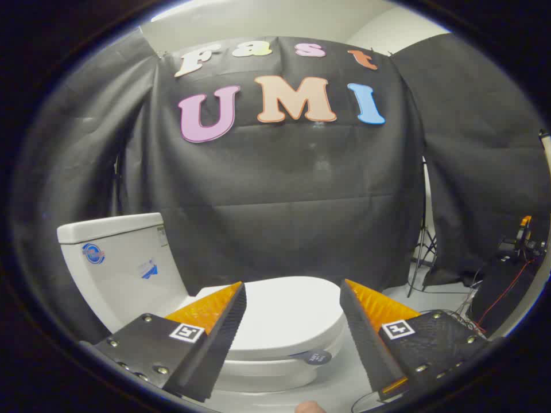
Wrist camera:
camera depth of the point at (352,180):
29 in.
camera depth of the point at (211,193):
30 in.
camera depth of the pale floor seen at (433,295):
26 in.
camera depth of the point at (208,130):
30 in.
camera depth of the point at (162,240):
20 in.
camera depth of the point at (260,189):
29 in.
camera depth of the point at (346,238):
28 in.
